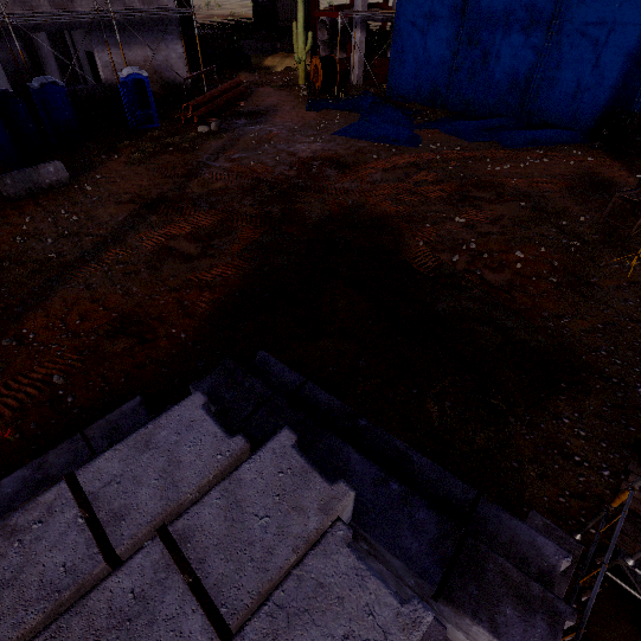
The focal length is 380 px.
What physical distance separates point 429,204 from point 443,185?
1.62m

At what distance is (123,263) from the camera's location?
9083 millimetres

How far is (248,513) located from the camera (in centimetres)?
208

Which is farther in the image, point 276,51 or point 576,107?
point 276,51

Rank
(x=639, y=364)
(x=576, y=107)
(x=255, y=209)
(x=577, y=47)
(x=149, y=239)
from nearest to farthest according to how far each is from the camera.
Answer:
(x=639, y=364)
(x=149, y=239)
(x=255, y=209)
(x=577, y=47)
(x=576, y=107)

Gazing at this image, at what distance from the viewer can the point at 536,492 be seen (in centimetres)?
526

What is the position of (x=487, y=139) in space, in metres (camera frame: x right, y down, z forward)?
(7.03, -7.71, 15.84)

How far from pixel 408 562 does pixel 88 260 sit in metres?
9.46

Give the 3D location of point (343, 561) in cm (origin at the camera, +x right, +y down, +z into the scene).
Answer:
(11, 117, 193)

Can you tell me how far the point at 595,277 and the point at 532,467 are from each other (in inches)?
222

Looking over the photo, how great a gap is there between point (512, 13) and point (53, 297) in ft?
68.2

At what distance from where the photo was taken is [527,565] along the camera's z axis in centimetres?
362

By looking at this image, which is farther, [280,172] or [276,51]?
[276,51]

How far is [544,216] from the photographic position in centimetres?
1110

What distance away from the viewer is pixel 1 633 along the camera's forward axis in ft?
5.57

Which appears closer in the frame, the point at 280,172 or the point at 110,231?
the point at 110,231

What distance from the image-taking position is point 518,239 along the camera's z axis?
10090 mm

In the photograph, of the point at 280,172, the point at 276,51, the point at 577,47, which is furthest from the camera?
the point at 276,51

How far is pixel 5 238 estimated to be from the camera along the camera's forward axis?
32.5 ft

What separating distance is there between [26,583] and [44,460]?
13.0 ft

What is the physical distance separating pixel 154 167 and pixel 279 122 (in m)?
7.42

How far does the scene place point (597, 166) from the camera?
46.2ft

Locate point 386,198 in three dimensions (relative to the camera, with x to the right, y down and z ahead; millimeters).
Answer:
(2103, -3947, 12024)
